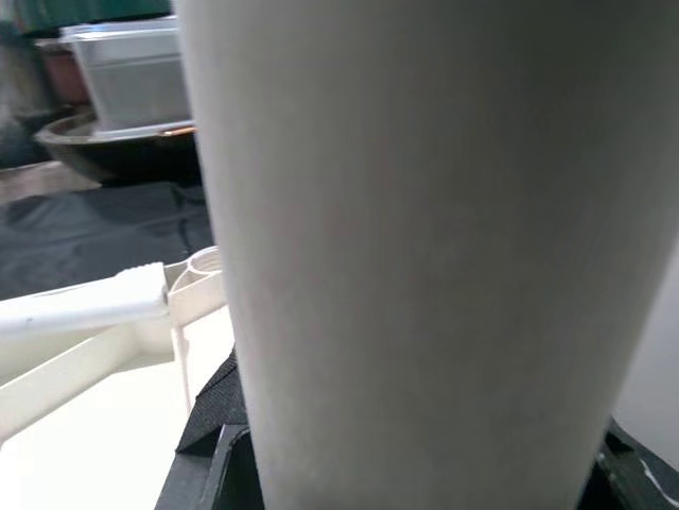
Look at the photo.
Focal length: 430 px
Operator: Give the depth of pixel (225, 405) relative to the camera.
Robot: ~2.7 inches
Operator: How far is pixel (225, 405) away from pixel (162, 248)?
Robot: ~15.2 inches
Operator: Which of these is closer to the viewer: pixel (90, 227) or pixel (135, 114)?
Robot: Pixel (90, 227)
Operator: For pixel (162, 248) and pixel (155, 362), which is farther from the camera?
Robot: Pixel (162, 248)
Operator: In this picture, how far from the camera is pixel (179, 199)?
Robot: ~21.4 inches
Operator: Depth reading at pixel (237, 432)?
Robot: ~2.5 inches
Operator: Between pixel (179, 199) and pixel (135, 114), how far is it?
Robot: ~6.4 inches
